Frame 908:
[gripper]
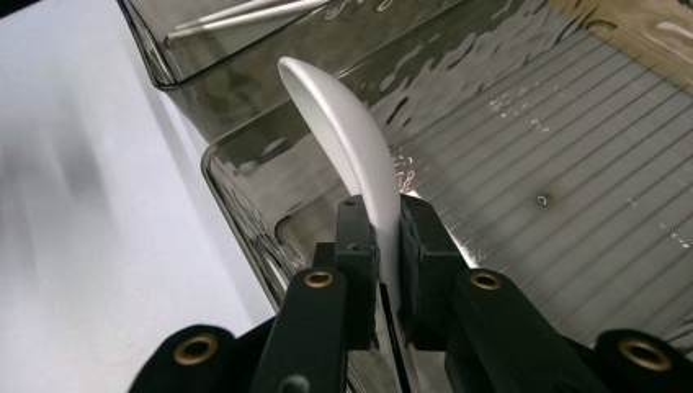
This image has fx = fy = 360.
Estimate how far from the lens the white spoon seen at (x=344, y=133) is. 9.4 cm
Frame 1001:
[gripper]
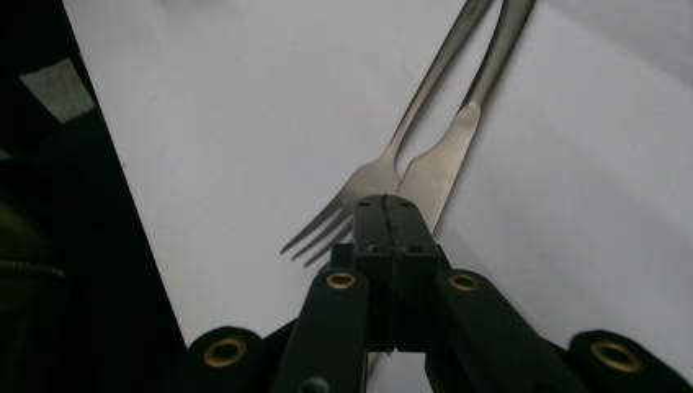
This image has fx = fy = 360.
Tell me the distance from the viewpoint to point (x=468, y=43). 17.9 cm
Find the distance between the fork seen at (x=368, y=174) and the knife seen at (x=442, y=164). 3.2 cm
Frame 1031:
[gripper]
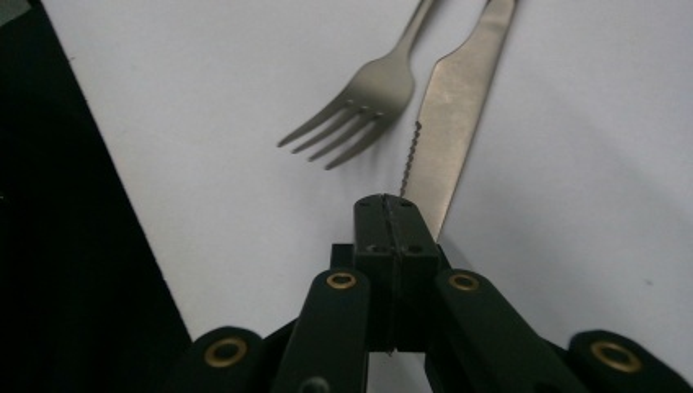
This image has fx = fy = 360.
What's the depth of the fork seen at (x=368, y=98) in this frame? 12.6 cm
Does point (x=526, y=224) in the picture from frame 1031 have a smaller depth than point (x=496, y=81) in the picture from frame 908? Yep
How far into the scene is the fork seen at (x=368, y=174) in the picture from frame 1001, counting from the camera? 15.6 cm
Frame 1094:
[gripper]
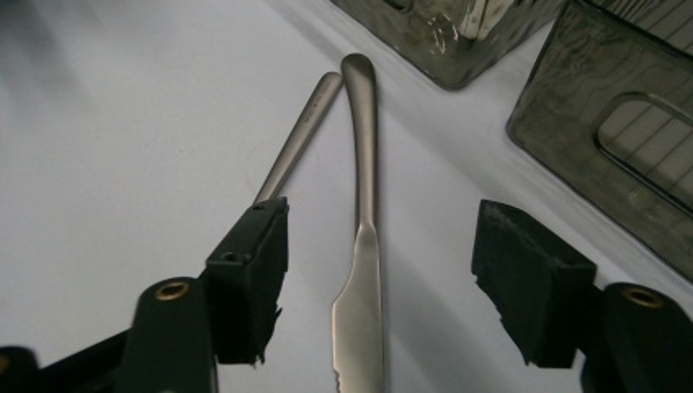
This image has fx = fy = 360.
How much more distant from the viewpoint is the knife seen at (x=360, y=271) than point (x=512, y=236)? 7.4 cm
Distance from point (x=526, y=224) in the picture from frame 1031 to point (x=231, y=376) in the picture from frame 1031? 9.3 cm
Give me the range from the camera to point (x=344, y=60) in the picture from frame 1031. 13.5 cm
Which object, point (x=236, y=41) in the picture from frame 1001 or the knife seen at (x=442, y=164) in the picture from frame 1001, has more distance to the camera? Point (x=236, y=41) in the picture from frame 1001
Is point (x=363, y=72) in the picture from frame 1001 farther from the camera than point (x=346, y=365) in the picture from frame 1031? Yep
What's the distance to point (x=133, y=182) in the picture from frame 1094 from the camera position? 19.0 cm
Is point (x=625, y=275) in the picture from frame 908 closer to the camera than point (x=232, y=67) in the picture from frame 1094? Yep
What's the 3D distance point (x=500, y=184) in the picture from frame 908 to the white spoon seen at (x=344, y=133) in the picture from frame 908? 13.0 cm
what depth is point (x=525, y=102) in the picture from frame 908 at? 21.2 cm
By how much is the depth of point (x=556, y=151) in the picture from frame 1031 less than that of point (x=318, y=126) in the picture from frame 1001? 6.0 cm
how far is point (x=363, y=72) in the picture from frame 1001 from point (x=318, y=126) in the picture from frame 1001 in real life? 3.9 cm
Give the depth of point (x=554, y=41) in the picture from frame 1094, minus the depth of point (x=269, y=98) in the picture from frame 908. -5.6 cm
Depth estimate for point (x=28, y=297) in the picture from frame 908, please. 20.3 cm
